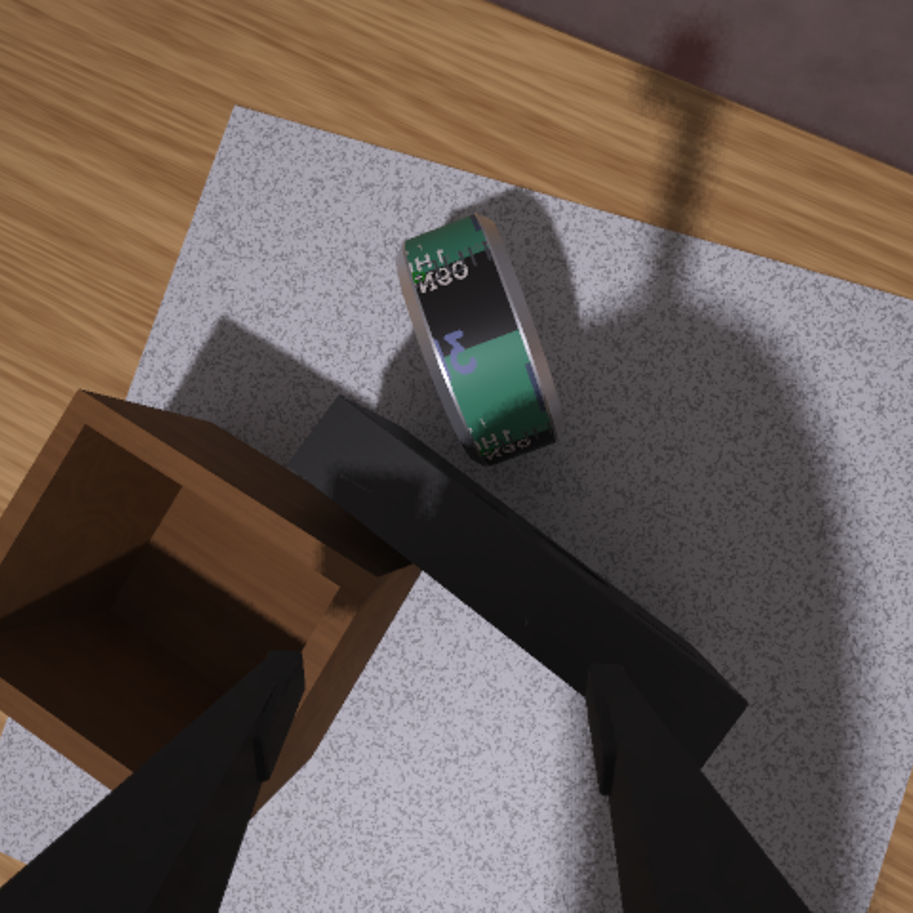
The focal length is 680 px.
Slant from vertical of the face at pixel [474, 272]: 76 deg
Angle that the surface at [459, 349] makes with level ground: 14 deg
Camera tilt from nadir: 10 deg
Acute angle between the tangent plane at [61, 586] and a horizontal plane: 90 deg
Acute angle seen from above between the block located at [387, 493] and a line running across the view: 37 deg
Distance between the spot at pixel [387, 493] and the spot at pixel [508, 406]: 4.6 cm
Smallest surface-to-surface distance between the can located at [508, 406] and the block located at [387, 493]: 0.7 cm
